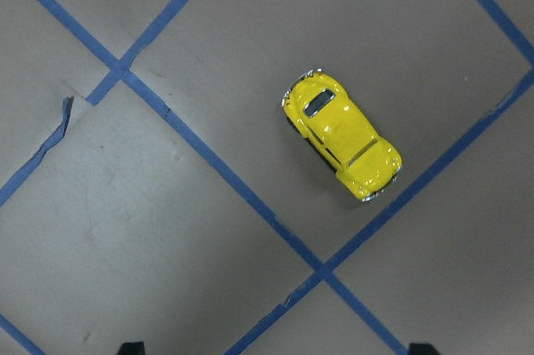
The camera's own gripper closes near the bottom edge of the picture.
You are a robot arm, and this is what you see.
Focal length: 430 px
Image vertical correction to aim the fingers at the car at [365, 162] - up
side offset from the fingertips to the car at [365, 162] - 3.3 in right
